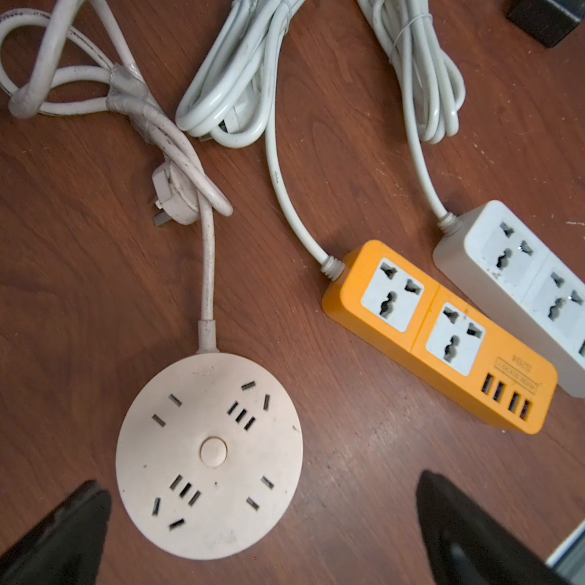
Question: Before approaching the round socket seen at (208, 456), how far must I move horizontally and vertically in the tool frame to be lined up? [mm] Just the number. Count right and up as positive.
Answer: (-32, -62)

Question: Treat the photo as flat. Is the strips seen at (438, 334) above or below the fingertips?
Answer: Above

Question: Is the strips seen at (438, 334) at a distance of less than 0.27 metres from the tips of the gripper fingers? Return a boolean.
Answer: True

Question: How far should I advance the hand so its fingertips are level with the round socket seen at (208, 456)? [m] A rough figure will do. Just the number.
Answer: 0.06

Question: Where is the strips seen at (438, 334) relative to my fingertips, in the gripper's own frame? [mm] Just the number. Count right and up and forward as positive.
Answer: (108, -24, 112)

